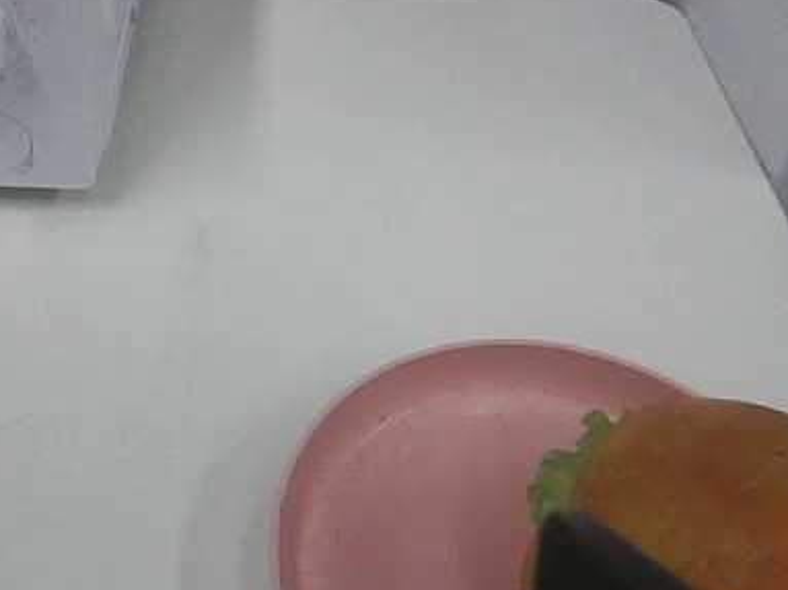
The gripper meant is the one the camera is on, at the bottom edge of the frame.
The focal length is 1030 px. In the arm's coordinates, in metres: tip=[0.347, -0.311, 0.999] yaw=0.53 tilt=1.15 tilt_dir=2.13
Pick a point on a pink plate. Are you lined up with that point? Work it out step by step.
Pink plate: pixel (412, 556)
Going straight down, the gripper lands: below the picture
Error right in the picture ≈ 0.055 m
Error up in the picture ≈ 0.140 m
Picture right, in the arm's axes = (cos(yaw), sin(yaw)) = (cos(0.53), sin(0.53)) = (0.863, 0.506)
Picture up, in the arm's axes = (-sin(yaw), cos(yaw)) = (-0.506, 0.863)
Move = error right × picture right + error up × picture up = 0.055 × (0.863, 0.506) + 0.140 × (-0.506, 0.863) = (-0.023, 0.149) m
Goal = tip + move = (0.347, -0.311) + (-0.023, 0.149) = (0.324, -0.162) m
Distance to move = √((-0.023)² + 0.149²) = 0.151 m
Lined up (within 0.02 m)? 0.151 ≥ 0.02, so no
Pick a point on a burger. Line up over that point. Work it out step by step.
Burger: pixel (731, 535)
Going straight down, the gripper lands: below the picture
Error right in the picture ≈ 0.119 m
Error up in the picture ≈ 0.080 m
Picture right, in the arm's axes = (cos(yaw), sin(yaw)) = (cos(0.53), sin(0.53)) = (0.863, 0.506)
Picture up, in the arm's axes = (-sin(yaw), cos(yaw)) = (-0.506, 0.863)
Move = error right × picture right + error up × picture up = 0.119 × (0.863, 0.506) + 0.080 × (-0.506, 0.863) = (0.062, 0.129) m
Goal = tip + move = (0.347, -0.311) + (0.062, 0.129) = (0.409, -0.182) m
Distance to move = √(0.062² + 0.129²) = 0.143 m
Already lined up (within 0.02 m)? 0.143 ≥ 0.02, so no
